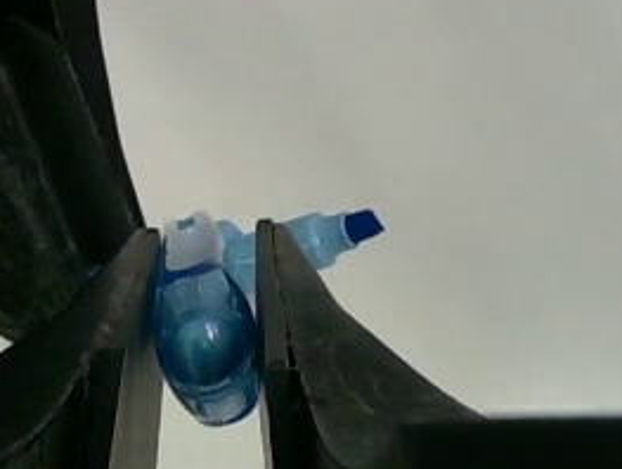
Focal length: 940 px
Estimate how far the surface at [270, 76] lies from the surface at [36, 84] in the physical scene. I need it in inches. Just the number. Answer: 12.1
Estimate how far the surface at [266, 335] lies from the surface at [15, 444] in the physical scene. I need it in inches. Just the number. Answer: 1.5
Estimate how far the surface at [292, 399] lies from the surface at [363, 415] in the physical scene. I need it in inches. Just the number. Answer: 0.3
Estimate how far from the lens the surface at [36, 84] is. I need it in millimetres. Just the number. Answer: 198
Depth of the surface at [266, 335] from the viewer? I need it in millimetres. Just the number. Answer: 101
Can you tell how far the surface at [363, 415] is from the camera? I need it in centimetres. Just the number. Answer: 7.9
